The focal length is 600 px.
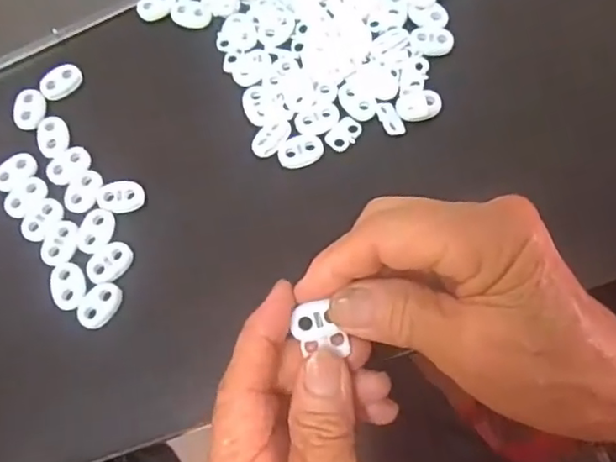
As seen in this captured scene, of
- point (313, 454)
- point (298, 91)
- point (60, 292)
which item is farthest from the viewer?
point (298, 91)

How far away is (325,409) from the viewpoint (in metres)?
0.22

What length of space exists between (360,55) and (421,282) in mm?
143

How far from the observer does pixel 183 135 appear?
30.4cm

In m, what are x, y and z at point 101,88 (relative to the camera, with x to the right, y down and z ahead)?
(-0.110, -0.076, 0.318)

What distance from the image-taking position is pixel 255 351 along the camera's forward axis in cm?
21.1

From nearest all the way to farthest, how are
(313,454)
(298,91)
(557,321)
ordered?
(557,321), (313,454), (298,91)

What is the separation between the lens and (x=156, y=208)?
0.29m

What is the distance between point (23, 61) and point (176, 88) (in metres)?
0.09

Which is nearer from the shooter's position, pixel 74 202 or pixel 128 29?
pixel 74 202

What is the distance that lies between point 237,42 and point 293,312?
16.3 centimetres

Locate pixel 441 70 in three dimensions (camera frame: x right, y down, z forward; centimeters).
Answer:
(6.9, -8.2, 30.8)

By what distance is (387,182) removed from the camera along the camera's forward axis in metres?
0.30

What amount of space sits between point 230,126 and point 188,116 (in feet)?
0.08

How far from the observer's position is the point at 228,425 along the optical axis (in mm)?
201

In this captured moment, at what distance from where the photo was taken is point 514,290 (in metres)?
0.18

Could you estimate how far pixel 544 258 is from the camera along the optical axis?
0.19 metres

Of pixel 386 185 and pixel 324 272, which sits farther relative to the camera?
pixel 386 185

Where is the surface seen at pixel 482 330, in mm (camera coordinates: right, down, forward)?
(54, 31, 185)

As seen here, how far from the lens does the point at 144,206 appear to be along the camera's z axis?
0.29 metres

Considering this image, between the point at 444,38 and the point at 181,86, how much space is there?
139mm

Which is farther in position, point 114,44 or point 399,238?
point 114,44

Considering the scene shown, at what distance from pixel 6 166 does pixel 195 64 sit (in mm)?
108
